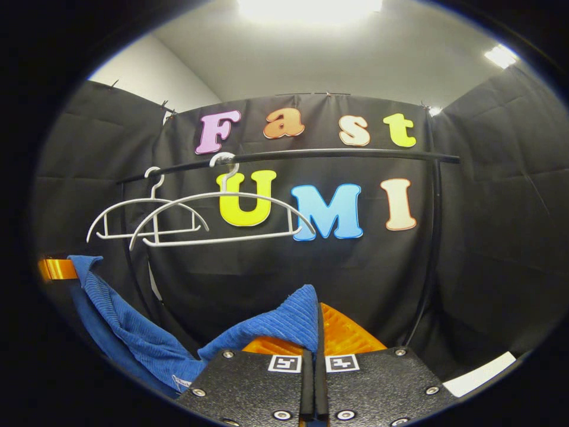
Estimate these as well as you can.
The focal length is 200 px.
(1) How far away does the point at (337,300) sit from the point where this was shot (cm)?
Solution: Roughly 80.3 centimetres
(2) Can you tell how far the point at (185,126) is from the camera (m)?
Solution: Roughly 1.043 metres
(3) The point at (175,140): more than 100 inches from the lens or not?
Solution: No
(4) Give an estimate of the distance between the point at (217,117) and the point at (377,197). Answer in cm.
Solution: Roughly 109.3 centimetres
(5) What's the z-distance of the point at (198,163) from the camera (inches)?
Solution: Roughly 14.3 inches
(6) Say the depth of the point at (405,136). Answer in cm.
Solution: Roughly 84.8 centimetres
